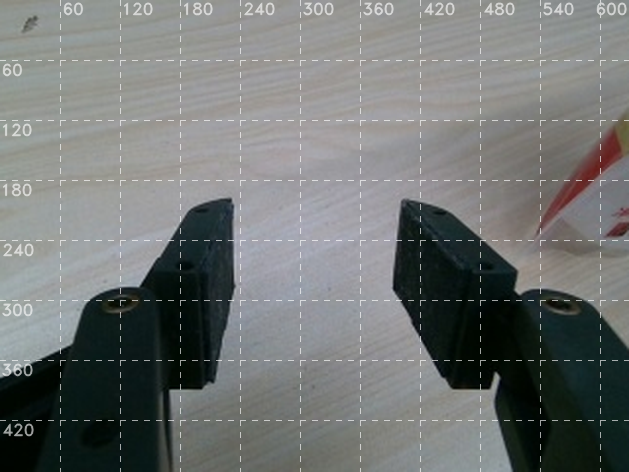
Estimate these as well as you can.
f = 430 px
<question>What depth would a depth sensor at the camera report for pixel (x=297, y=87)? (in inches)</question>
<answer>8.6</answer>
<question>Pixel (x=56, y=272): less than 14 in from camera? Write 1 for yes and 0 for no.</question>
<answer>1</answer>
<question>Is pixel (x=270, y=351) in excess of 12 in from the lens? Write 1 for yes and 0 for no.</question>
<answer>0</answer>
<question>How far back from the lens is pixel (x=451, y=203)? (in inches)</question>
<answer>7.6</answer>
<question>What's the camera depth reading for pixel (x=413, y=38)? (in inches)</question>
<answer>10.2</answer>
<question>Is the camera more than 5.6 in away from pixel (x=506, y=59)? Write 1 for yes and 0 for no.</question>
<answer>1</answer>
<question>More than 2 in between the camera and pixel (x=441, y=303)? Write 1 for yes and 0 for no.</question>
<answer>1</answer>
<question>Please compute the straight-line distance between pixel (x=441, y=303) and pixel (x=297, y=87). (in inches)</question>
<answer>6.4</answer>
